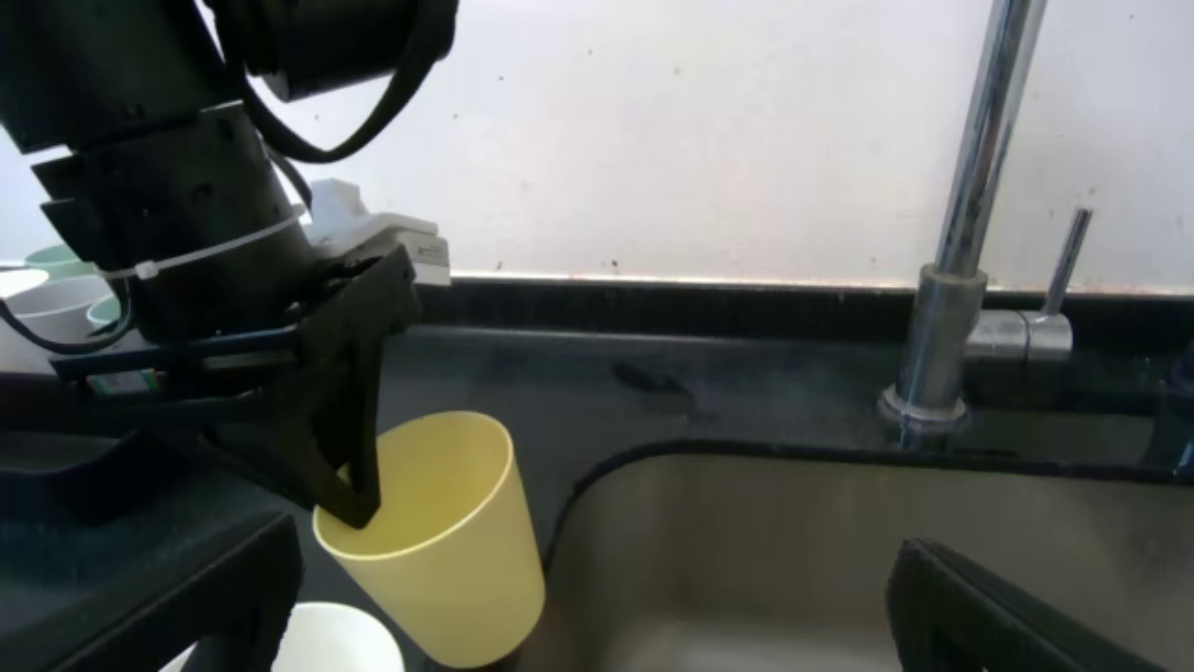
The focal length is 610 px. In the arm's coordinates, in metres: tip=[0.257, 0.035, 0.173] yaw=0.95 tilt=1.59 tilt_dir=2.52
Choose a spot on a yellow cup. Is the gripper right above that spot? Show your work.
Yellow cup: at (441, 559)
Where the gripper would land: below the picture
Gap right in the picture ≈ -0.063 m
Gap up in the picture ≈ 0.083 m
Picture right, in the arm's axes = (cos(yaw), sin(yaw)) = (cos(0.95), sin(0.95)) = (0.582, 0.813)
Picture up, in the arm's axes = (-sin(yaw), cos(yaw)) = (-0.813, 0.582)
Move = gap right × picture right + gap up × picture up = -0.063 × (0.582, 0.813) + 0.083 × (-0.813, 0.582) = (-0.104, -0.003) m
Goal = tip + move = (0.257, 0.035) + (-0.104, -0.003) = (0.153, 0.032) m
Distance to move = √((-0.104)² + (-0.003)²) = 0.104 m
Lined up (within 0.02 m)? 0.104 ≥ 0.02, so no
